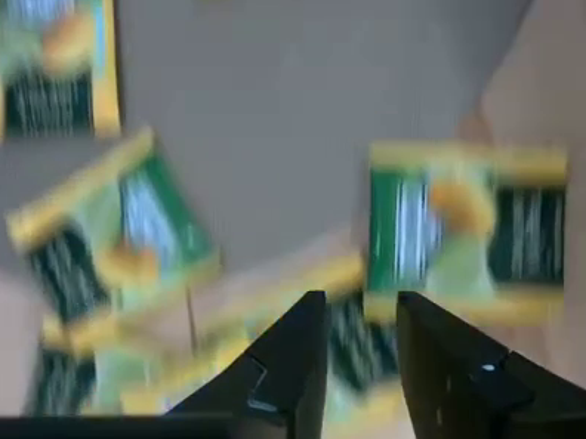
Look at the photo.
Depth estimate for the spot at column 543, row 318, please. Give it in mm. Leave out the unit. 176
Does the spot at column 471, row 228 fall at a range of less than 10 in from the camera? yes
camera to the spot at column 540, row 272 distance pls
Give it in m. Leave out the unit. 0.176
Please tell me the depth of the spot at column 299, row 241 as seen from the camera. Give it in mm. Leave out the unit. 196
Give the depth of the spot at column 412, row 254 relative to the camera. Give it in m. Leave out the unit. 0.185
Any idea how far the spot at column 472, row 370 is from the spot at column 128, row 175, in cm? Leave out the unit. 17.5
